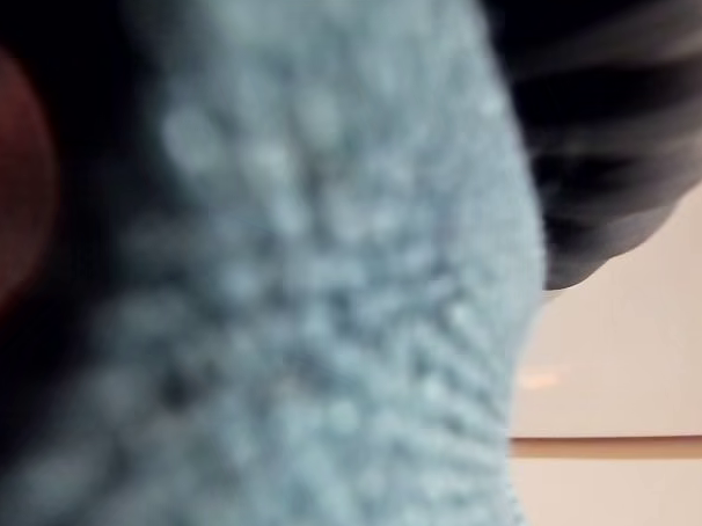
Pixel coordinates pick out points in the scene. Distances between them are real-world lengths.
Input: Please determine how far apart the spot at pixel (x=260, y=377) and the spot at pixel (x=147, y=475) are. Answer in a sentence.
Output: I'd say 1.1cm.
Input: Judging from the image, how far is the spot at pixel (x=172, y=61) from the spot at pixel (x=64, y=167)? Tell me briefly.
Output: Around 1.3cm, point to point.
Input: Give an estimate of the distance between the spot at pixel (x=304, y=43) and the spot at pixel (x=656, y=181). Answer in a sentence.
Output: The distance is about 6.6cm.
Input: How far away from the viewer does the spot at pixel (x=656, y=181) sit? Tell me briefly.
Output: 6.2cm.
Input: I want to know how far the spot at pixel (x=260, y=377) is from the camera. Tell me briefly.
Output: About 3.3cm.
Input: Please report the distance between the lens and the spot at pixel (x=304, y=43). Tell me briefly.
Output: Approximately 3.4cm.
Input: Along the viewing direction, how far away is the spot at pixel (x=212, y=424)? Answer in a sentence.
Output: The depth is 3.1cm.
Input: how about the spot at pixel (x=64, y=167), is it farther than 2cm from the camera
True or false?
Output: true
